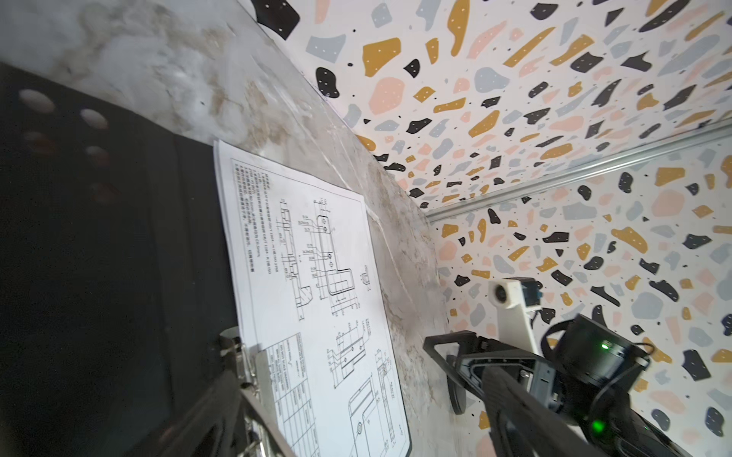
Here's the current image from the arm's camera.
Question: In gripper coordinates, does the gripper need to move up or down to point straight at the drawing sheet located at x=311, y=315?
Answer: Down.

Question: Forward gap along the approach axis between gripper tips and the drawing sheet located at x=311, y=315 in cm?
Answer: About 9.5 centimetres.

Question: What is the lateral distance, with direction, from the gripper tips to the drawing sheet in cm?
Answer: Left by 3.6 centimetres.

